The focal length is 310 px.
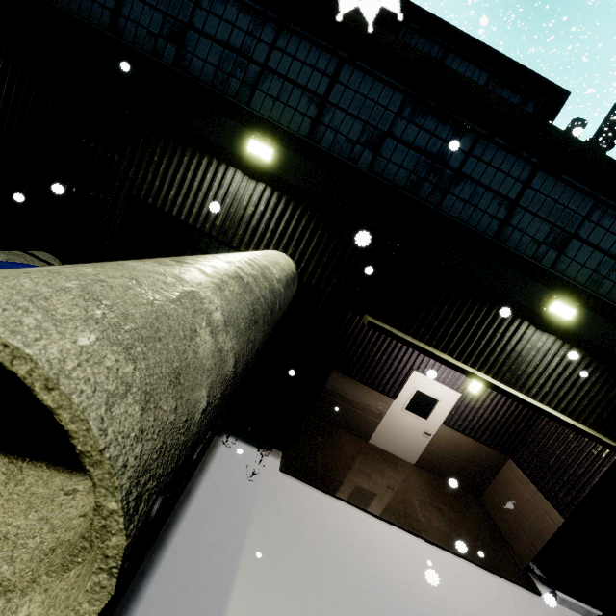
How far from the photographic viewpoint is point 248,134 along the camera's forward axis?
17.9 feet

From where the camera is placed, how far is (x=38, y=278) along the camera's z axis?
3.02ft

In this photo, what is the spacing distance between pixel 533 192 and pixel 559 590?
8716mm

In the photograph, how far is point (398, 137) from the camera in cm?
548

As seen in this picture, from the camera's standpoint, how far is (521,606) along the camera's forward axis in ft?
19.6

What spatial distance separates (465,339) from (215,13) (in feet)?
24.0

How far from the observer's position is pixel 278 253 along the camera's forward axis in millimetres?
5270

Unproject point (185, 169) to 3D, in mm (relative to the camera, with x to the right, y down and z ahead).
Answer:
(-2243, -2524, 5629)

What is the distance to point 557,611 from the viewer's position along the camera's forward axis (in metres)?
6.32

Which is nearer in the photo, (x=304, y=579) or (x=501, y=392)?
(x=304, y=579)

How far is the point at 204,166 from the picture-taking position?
5.60 metres

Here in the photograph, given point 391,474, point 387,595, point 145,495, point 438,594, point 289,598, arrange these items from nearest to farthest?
point 145,495
point 289,598
point 387,595
point 438,594
point 391,474

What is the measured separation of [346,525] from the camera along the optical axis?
18.9 ft

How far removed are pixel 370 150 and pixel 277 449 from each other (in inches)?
246

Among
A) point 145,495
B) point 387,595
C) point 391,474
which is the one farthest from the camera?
point 391,474

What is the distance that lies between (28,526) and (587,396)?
827cm

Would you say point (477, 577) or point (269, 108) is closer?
point (269, 108)

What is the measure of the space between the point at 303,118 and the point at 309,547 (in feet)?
23.8

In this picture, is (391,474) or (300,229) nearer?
(300,229)

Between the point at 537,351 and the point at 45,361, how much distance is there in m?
7.33

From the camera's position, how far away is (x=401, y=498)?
7172 mm

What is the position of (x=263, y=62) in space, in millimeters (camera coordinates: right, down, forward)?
(-778, -4273, 5352)

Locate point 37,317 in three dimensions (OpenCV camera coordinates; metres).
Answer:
(-0.66, 0.02, 0.75)
